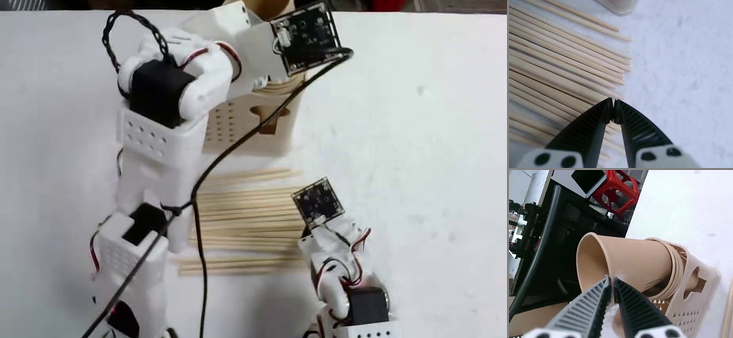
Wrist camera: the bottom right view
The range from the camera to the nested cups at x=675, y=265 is 8 inches.
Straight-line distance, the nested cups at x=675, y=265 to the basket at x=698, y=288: 4 inches.
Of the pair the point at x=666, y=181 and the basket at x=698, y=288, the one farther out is the point at x=666, y=181.
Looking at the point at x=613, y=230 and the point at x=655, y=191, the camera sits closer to the point at x=655, y=191.
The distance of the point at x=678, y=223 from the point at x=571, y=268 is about 17 inches.
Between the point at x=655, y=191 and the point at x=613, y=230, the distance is 11 inches.
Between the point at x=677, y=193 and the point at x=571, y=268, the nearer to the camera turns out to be the point at x=677, y=193.
